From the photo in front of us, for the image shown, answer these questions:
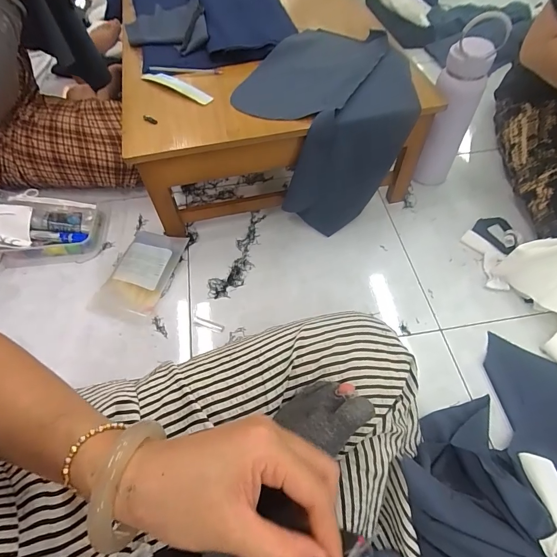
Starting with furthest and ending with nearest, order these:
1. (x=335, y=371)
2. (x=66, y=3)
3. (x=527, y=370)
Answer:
1. (x=66, y=3)
2. (x=527, y=370)
3. (x=335, y=371)

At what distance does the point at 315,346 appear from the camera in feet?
1.329

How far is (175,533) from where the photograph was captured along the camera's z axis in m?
0.183

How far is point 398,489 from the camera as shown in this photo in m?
0.412

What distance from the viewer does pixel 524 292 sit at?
572 millimetres

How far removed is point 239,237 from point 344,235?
0.199m

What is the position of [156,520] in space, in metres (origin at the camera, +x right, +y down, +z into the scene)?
(-0.063, 0.124, 0.183)

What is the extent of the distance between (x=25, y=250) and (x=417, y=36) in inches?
45.46

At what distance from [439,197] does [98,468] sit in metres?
0.720

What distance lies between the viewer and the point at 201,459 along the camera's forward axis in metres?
0.194

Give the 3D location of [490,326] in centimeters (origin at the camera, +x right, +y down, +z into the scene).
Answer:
(33.9, 7.6, 57.1)

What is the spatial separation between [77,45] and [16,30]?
0.123m

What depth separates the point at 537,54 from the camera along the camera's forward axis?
58.6 cm

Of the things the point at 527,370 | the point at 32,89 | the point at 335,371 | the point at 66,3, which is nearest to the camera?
the point at 335,371

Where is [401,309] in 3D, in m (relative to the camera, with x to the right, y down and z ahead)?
(0.203, 0.051, 0.592)

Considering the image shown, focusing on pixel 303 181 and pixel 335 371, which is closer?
pixel 335 371

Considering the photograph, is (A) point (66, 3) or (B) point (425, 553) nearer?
(B) point (425, 553)

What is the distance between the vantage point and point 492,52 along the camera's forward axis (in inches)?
21.35

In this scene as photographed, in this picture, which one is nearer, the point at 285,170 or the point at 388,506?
the point at 388,506

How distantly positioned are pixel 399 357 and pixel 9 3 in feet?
2.517

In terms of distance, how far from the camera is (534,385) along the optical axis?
0.520 meters

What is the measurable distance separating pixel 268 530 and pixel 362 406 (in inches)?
6.74

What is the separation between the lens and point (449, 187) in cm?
72.7
